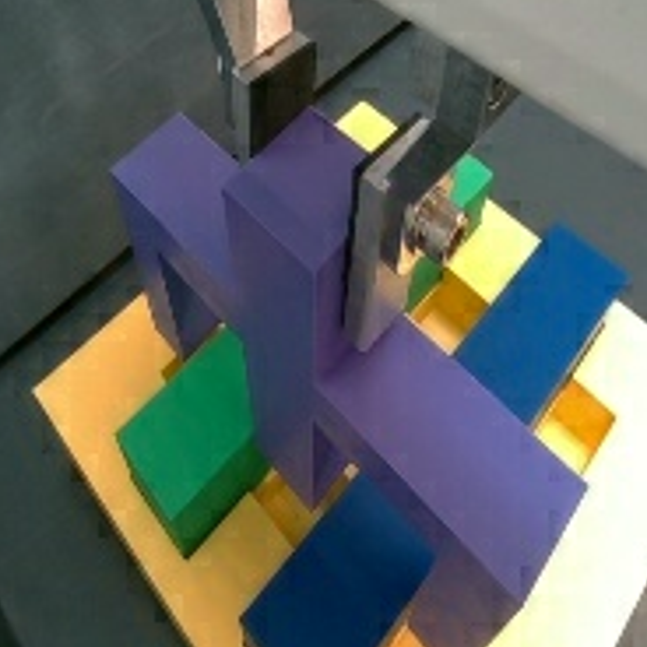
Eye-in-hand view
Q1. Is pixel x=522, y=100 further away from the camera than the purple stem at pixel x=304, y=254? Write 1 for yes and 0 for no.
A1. 1

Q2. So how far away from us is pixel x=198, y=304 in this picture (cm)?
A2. Somewhere near 22.7cm.

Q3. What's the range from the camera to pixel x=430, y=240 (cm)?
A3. It's about 11.4cm away.

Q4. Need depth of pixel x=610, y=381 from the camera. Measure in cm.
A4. It's 26.2cm away.

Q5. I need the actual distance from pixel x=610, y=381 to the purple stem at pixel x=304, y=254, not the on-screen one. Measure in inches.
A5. It's about 7.8in.

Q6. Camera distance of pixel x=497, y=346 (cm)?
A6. I'd say 23.5cm.

